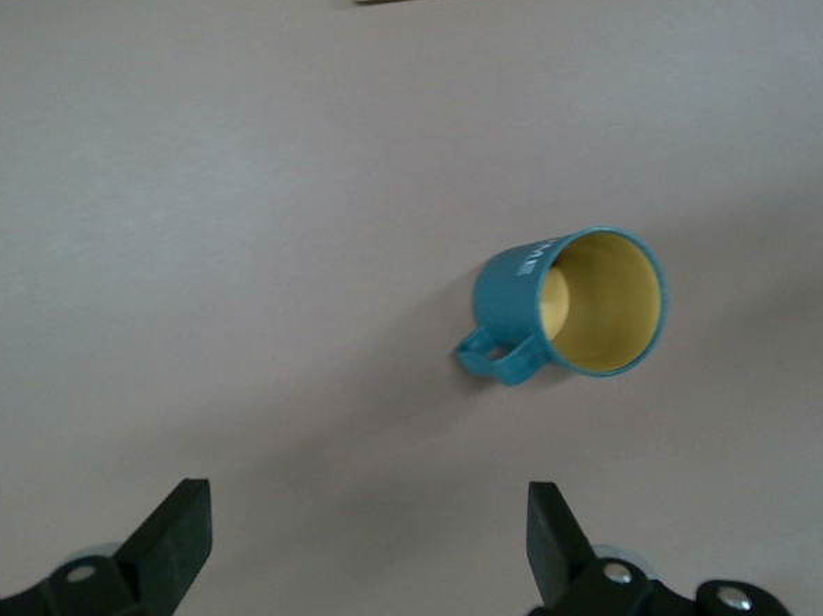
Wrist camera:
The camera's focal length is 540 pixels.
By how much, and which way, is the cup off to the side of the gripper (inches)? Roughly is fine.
Maybe 5 inches right.
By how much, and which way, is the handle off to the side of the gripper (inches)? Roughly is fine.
Maybe 3 inches right.
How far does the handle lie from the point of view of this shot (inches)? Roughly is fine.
Its depth is about 12 inches.
